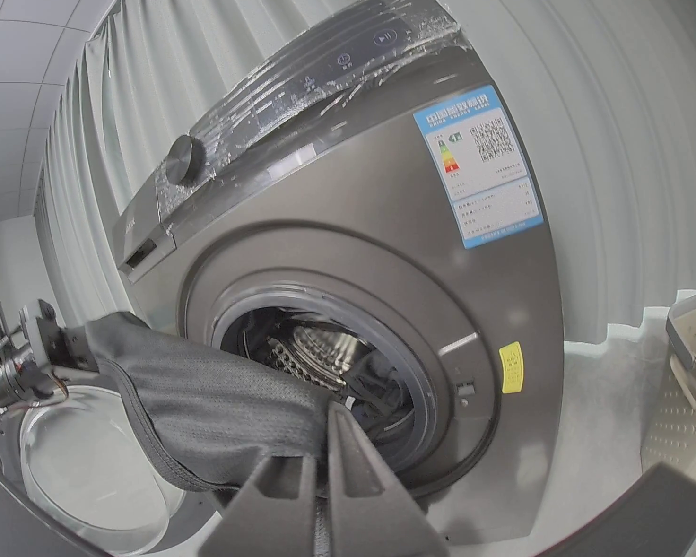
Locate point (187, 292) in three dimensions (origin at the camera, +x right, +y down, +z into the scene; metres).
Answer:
(-0.231, 0.021, 0.312)

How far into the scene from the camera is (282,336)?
675 mm

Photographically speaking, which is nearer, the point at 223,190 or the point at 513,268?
the point at 513,268

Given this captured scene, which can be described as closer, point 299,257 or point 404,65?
point 404,65

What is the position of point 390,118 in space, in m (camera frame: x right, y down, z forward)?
(0.036, -0.123, 0.169)

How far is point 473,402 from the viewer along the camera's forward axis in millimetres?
229

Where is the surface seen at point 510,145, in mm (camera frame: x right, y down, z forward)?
(123, -96, 152)

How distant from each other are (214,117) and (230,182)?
8.2cm

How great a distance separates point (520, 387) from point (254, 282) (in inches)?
11.83

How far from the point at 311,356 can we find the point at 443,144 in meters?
0.597

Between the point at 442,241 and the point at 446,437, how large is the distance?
226 mm

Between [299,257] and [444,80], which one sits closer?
[444,80]

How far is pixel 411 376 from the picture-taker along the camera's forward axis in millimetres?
238

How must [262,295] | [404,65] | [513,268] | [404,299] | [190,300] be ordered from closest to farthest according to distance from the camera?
[404,65] < [513,268] < [404,299] < [262,295] < [190,300]

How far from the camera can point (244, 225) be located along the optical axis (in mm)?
237

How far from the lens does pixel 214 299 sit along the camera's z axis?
0.302 meters

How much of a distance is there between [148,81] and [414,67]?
1480 mm

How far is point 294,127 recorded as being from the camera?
18.7cm

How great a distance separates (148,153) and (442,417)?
146.1cm

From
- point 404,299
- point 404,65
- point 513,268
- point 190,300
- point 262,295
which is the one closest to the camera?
point 404,65

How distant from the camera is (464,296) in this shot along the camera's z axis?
0.199 metres

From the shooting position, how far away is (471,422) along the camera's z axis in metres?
0.235

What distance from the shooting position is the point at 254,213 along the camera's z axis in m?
0.228
